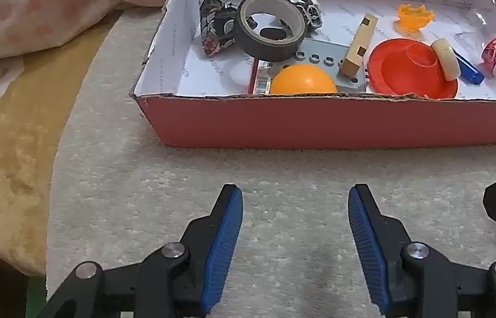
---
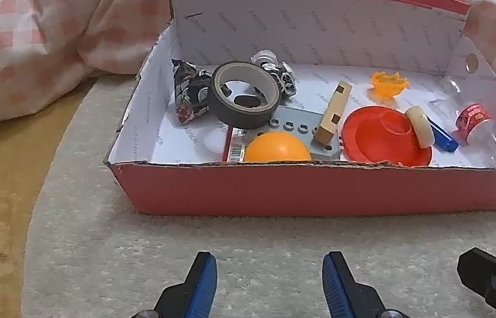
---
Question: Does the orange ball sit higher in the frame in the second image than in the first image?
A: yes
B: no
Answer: B

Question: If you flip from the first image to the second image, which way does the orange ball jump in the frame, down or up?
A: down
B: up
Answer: A

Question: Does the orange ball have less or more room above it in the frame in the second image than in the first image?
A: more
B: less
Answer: A

